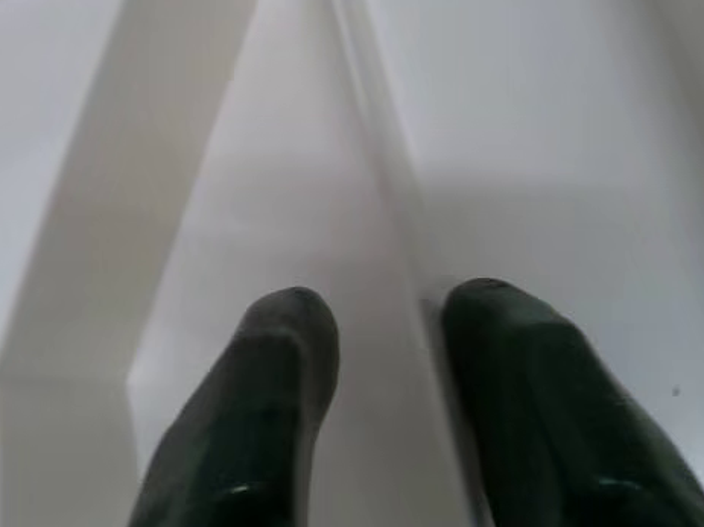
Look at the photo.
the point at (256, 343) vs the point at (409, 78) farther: point at (409, 78)
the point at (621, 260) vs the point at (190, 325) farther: point at (190, 325)
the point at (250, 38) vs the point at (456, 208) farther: point at (250, 38)
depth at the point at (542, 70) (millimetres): 122
